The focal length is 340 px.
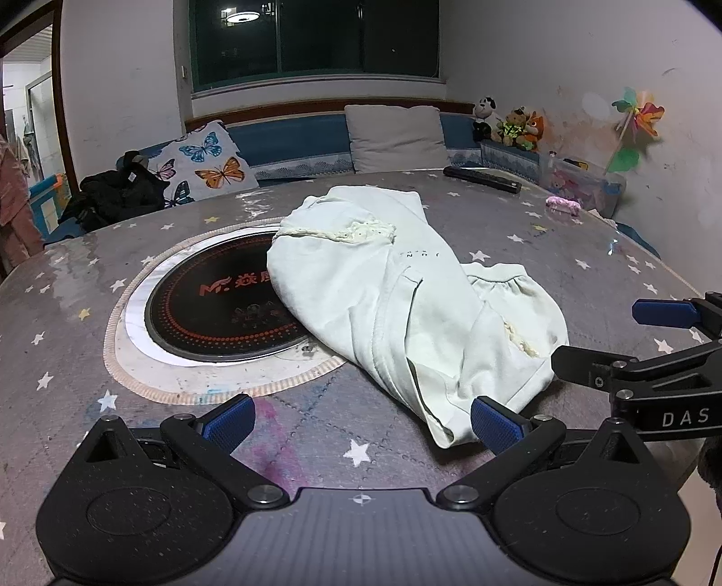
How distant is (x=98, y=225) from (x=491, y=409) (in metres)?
1.550

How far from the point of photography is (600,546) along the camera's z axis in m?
0.036

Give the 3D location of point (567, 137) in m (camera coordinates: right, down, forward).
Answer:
(1.138, -1.009, 1.433)

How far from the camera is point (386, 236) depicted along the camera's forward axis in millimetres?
343

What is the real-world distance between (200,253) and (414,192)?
1.056ft

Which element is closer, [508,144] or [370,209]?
[370,209]

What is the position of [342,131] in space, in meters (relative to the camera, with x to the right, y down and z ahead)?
(-0.131, -1.066, 1.722)

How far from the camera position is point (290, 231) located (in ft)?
1.043

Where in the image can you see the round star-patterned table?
(68, 288)

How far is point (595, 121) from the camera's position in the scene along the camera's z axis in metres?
1.211

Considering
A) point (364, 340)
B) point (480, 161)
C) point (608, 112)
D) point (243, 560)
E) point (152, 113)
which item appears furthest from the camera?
point (480, 161)

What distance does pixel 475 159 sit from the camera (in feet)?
6.463

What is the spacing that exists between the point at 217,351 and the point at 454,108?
2.606 meters

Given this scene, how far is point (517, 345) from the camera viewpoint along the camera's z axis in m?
0.207

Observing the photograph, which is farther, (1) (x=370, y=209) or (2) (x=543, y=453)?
(1) (x=370, y=209)

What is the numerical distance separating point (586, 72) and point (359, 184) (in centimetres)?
166.5

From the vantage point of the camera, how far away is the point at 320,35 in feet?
6.339

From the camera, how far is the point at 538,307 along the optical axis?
0.877 ft

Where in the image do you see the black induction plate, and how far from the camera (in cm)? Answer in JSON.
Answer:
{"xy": [217, 306], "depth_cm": 29.6}
